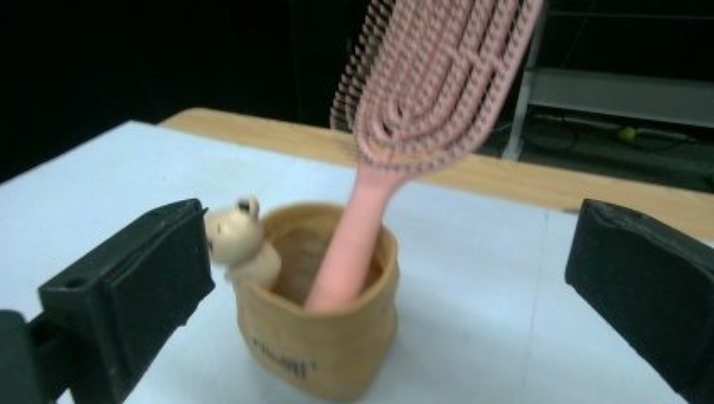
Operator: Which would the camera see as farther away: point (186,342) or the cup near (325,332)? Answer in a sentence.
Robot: In this photo, of point (186,342) and the cup near (325,332), the more distant one is point (186,342).
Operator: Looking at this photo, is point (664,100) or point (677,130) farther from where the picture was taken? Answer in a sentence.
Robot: Of the two, point (664,100) and point (677,130), the farther is point (677,130).
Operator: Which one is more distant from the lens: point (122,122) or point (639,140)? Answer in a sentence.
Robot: Between point (122,122) and point (639,140), the greater distance from the camera belongs to point (639,140).
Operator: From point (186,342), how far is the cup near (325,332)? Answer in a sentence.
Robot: The actual distance between point (186,342) and the cup near (325,332) is close to 0.4 ft.
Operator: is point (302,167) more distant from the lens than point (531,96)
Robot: No.
